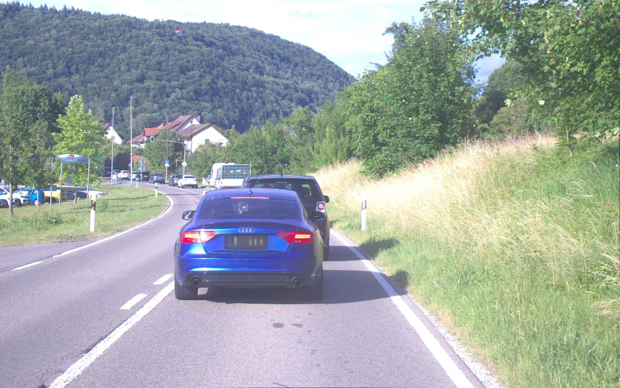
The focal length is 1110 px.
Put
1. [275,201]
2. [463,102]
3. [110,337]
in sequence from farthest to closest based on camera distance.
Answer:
[463,102], [275,201], [110,337]

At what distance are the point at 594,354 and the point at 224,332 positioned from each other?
12.4 ft

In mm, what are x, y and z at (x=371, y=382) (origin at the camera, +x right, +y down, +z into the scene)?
(483, 1443, 8385)

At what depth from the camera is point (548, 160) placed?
32596 millimetres

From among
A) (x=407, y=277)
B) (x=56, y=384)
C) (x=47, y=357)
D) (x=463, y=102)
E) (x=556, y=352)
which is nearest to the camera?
(x=56, y=384)

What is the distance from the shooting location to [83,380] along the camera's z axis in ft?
27.5

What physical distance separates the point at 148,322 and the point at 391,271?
7548 mm

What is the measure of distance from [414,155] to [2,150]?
1957cm

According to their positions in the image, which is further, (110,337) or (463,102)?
(463,102)

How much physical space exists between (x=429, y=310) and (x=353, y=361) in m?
3.91

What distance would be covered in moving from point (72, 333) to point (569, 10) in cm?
1097

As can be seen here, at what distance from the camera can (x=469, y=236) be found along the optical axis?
69.7 ft

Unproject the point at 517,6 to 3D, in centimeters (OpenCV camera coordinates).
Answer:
(410, -355, 2161)

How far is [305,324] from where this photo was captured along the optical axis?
11.5 metres

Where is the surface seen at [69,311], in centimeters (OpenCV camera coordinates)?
(-269, 136, 1246)

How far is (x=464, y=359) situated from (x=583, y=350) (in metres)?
1.07

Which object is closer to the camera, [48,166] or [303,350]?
[303,350]

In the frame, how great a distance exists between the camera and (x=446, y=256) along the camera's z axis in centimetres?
1760

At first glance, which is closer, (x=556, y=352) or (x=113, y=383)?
(x=113, y=383)

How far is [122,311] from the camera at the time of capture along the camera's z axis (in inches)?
494

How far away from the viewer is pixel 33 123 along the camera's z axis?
2085 inches

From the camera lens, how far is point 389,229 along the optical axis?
27603 mm

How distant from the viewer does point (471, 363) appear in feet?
30.6
